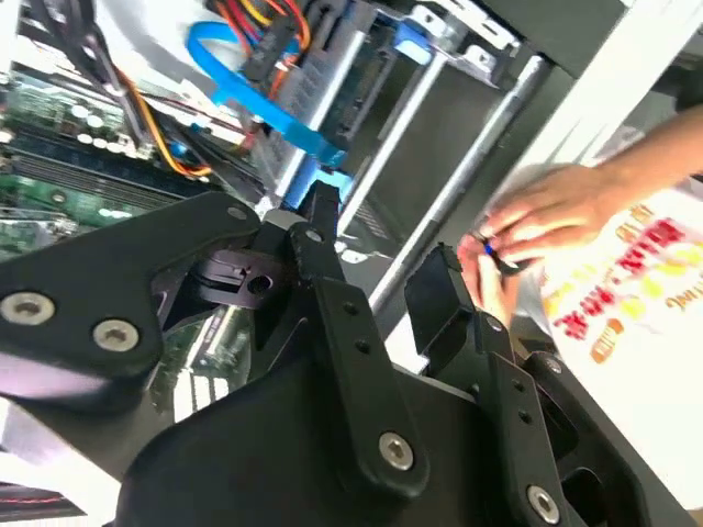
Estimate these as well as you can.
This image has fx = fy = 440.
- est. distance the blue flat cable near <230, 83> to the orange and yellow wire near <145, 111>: 11.2 cm
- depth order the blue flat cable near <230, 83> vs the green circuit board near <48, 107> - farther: the green circuit board
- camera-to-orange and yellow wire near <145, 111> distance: 25.2 cm
